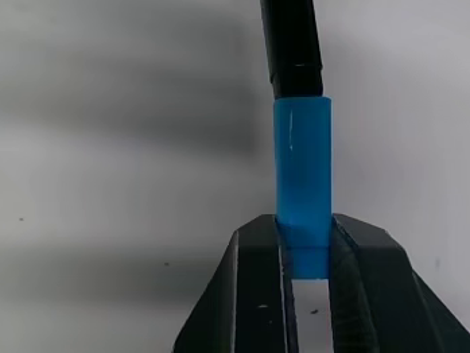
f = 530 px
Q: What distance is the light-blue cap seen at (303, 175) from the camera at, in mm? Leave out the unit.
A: 94
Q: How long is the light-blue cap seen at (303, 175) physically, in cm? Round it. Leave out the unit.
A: 3
